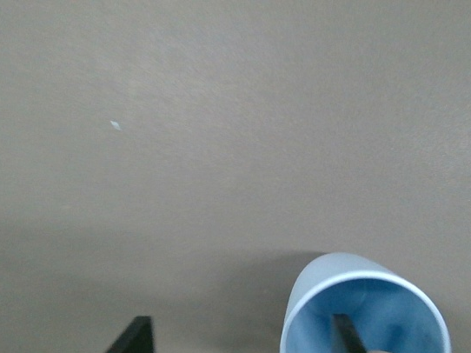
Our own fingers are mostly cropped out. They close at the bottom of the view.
Quick one: fingertip distance to the cup at (331, 278)? -> About 2.2 inches from the cup at (331, 278).
